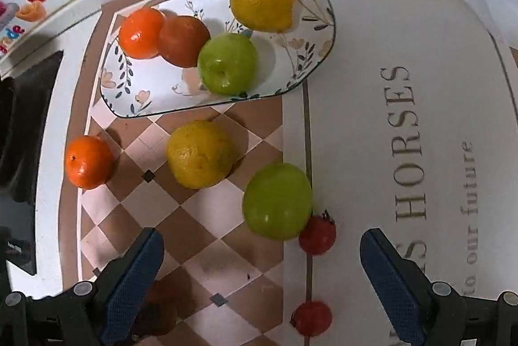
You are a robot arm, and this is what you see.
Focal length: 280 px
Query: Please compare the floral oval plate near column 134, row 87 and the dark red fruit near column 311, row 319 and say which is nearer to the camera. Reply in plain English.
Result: The nearer to the camera, of the floral oval plate near column 134, row 87 and the dark red fruit near column 311, row 319, is the dark red fruit.
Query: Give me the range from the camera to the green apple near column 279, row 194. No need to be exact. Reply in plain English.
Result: Along the camera's viewing axis, the green apple near column 279, row 194 is 19 centimetres out.
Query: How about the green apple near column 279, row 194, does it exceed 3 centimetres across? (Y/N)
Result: Y.
